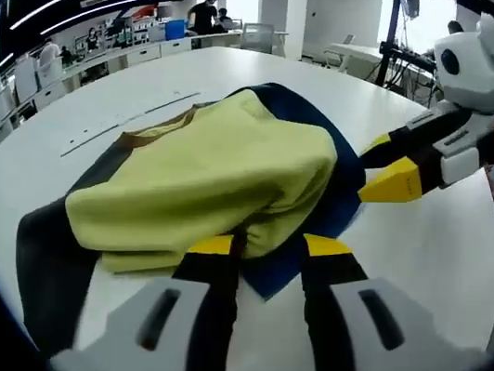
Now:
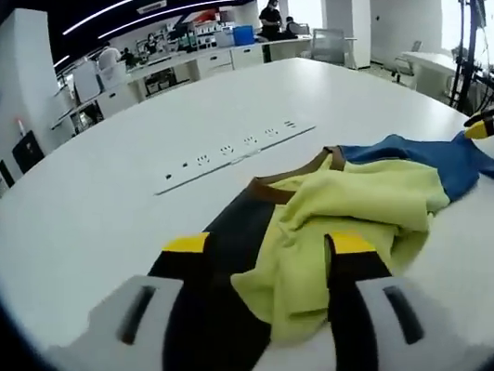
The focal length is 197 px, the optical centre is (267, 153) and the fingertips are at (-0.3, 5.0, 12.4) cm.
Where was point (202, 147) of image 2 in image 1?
[104, 115]
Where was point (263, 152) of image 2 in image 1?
[147, 114]
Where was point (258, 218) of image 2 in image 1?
[118, 159]
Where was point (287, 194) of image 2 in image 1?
[147, 140]
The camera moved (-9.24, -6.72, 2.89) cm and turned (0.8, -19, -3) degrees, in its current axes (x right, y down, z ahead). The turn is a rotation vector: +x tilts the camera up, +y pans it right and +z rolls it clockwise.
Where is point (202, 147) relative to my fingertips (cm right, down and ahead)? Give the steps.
Match in image 1: (104, 115)
Lens distortion: too large to triangulate
Depth ≈ 33.2 cm
Right of the camera ≈ -11.3 cm
Down from the camera ≈ -1.1 cm
Offset = (right, down, depth) - fingertips = (-11.3, -1.1, 33.2) - (-0.3, 5.0, 12.4) = (-11.0, -6.1, 20.8) cm
Between the fingers? no
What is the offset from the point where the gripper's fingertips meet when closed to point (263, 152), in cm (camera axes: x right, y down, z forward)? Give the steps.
Match in image 1: (147, 114)
Lens distortion: too large to triangulate
Depth ≈ 30.5 cm
Right of the camera = (x - centre x) × depth / focal length = (263 - 267) × 30.5 / 197 = -0.6 cm
Down from the camera = (y - centre y) × depth / focal length = (152 - 153) × 30.5 / 197 = -0.2 cm
Offset = (right, down, depth) - fingertips = (-0.6, -0.2, 30.5) - (-0.3, 5.0, 12.4) = (-0.3, -5.2, 18.1) cm
Between the fingers? no
